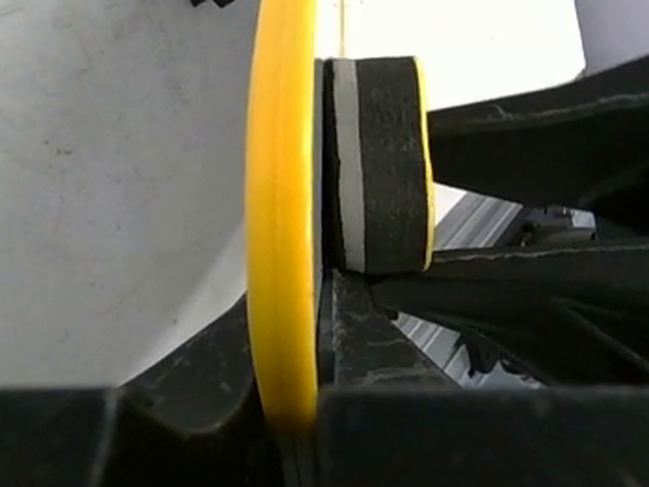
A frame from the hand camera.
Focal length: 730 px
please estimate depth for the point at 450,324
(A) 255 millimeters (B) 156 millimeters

B

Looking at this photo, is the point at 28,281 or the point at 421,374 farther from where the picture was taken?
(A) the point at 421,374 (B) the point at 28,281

B

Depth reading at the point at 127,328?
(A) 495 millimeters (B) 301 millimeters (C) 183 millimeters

B

